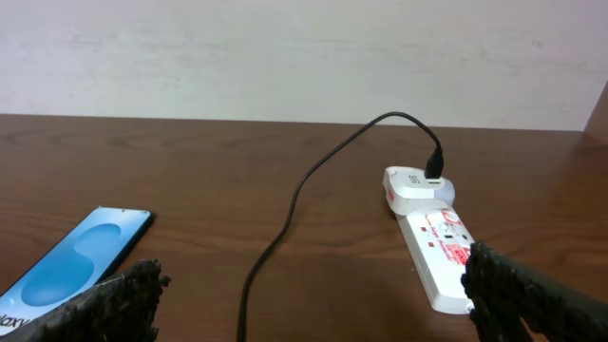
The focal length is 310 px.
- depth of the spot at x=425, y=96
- Looks like 59.4 centimetres.
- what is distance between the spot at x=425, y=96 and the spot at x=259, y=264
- About 46.5 centimetres apart.
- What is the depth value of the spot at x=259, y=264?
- Close to 30.9 centimetres.
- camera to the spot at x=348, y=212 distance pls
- It's roughly 38.6 centimetres from the lens.
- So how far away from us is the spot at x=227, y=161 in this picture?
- Close to 48.4 centimetres.
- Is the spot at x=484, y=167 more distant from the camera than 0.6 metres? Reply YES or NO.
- NO.
